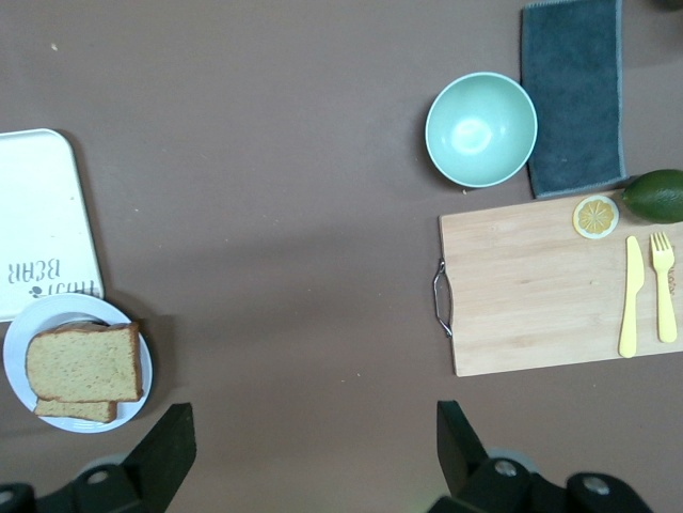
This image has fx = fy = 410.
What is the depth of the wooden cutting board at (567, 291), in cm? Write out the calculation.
True span ≈ 23.5 cm
Edge pixels: (557, 200), (576, 362)
Apparent span = √((576 - 557)² + (362 - 200)²) = 163 px
Depth = focal length · true span / apparent span = 410 · 23.5 / 163 = 59.1 cm
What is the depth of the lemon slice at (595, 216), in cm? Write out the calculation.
True span ≈ 5.9 cm
Edge pixels: (573, 216), (618, 216)
Apparent span = 618 - 573 = 45 px
Depth = focal length · true span / apparent span = 410 · 5.9 / 45 = 53.8 cm
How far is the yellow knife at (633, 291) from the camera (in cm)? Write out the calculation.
True span ≈ 16.9 cm
Edge pixels: (628, 357), (637, 239)
Apparent span = √((637 - 628)² + (357 - 239)²) = 118 px
Depth = focal length · true span / apparent span = 410 · 16.9 / 118 = 58.7 cm
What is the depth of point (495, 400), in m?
0.613
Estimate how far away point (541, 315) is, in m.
0.577
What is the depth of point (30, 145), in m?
0.568
